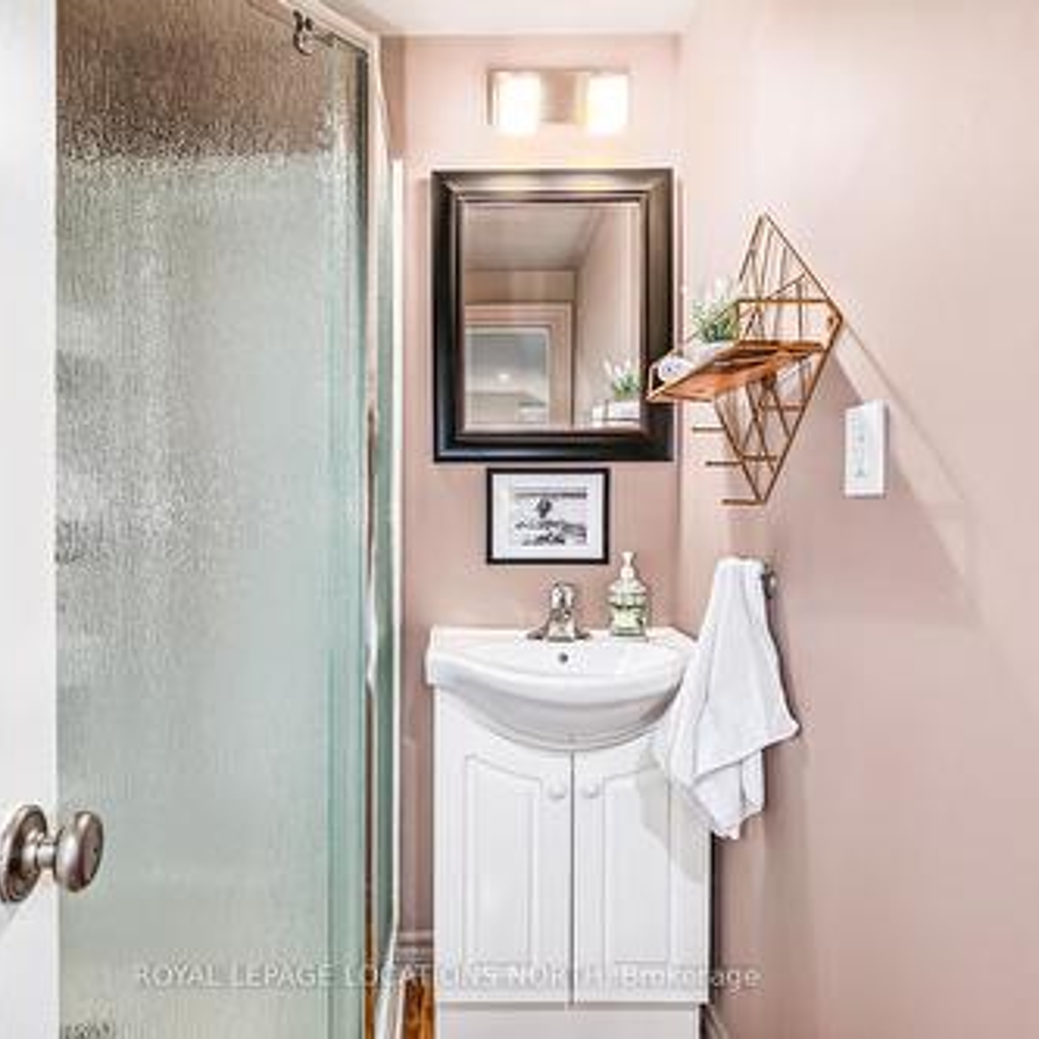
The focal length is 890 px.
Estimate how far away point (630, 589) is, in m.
2.28
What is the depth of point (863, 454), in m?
1.18
